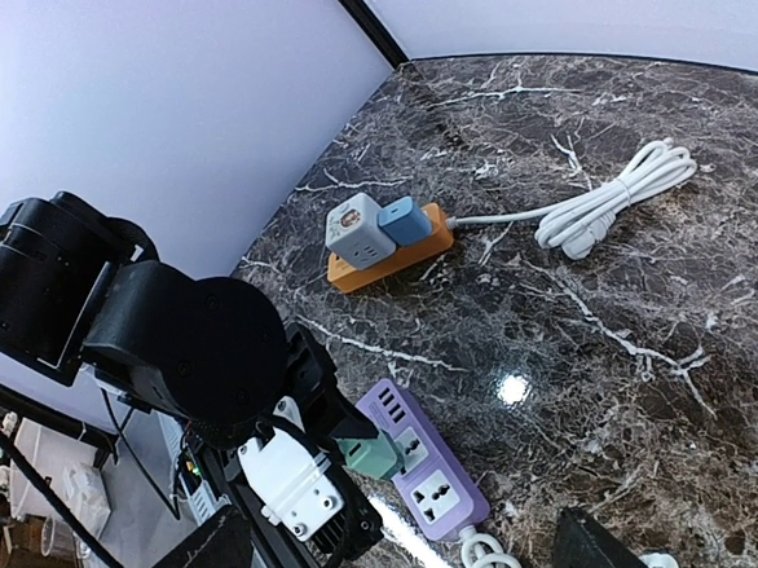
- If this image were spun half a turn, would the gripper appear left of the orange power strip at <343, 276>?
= yes
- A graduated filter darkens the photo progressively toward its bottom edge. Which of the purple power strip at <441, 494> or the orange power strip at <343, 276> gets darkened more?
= the purple power strip
